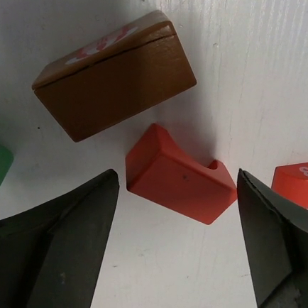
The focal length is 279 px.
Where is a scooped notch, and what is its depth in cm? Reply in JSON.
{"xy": [167, 173], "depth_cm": 13.5}
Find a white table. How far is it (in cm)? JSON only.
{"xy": [301, 52], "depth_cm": 15.3}
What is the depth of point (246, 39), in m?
0.143
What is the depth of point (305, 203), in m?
0.201
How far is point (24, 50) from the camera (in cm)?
12.3
